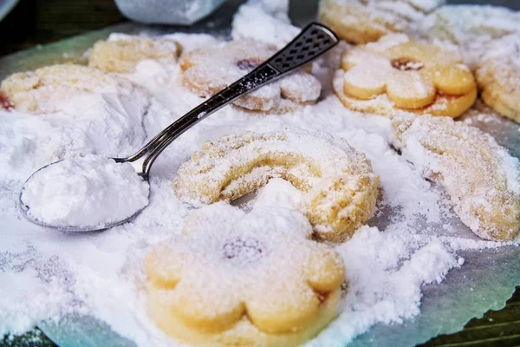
Input: Not the pixel distance, the real one: how far is the metal spoon @ x=240, y=88 from the flower-shaped cookie @ x=405, y=79? Reply in plain English.
Output: The distance from the metal spoon @ x=240, y=88 to the flower-shaped cookie @ x=405, y=79 is 0.055 m.
Input: What depth would a depth sensor at the camera report for the surface at x=356, y=36? Reply in plain English.
Output: In this image, the depth of the surface at x=356, y=36 is roughly 0.329 m.
Input: Measure how far the surface at x=410, y=159 and the surface at x=356, y=36 are from each other. Reply in plain English.
Output: The Euclidean distance from the surface at x=410, y=159 to the surface at x=356, y=36 measures 0.076 m.
Input: How far is the surface at x=248, y=282 away from the surface at x=181, y=23? Reply in plain English.
Output: The Euclidean distance from the surface at x=248, y=282 to the surface at x=181, y=23 measures 0.160 m.
